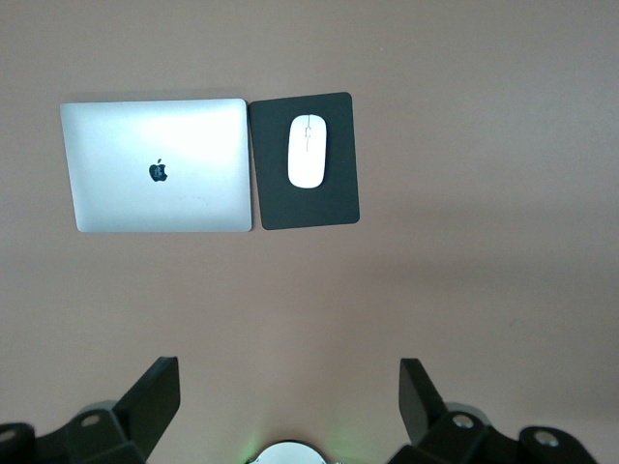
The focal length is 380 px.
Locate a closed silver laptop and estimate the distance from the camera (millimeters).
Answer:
(156, 164), 611 millimeters

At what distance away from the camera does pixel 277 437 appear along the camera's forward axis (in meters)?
0.714

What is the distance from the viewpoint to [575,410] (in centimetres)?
67.9

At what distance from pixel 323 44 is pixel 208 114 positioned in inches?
8.19

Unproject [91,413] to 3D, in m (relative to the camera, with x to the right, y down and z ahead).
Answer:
(-0.062, 0.050, 0.104)

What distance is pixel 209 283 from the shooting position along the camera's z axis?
656mm

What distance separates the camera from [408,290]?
2.117 ft

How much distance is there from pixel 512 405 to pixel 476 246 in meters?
0.313

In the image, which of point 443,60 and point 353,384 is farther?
point 353,384

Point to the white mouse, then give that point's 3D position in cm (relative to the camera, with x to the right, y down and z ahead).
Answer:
(308, 151), at (-0.7, -13.4, 59.3)

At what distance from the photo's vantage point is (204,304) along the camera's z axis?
66.4 cm

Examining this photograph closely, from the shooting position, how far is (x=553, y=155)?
59.1 centimetres

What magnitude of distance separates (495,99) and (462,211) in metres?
0.180

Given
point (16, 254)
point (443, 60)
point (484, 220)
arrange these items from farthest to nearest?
point (16, 254) > point (484, 220) > point (443, 60)

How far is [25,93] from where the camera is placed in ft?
1.976

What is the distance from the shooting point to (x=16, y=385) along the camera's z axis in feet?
2.333

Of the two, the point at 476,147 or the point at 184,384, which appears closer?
the point at 476,147

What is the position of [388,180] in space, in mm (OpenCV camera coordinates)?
(123, -91, 609)

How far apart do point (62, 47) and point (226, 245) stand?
1.321 ft
